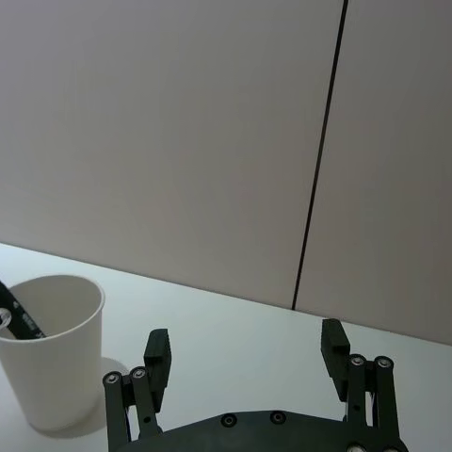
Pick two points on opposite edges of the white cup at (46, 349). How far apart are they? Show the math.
Physical size ≈ 12.7 cm
Edges: (45, 429), (48, 276)
Apparent size = √((48 − 45)² + (429 − 276)²) = 153 px
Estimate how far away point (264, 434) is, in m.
0.099
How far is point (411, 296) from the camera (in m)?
0.453
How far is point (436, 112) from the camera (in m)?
0.365
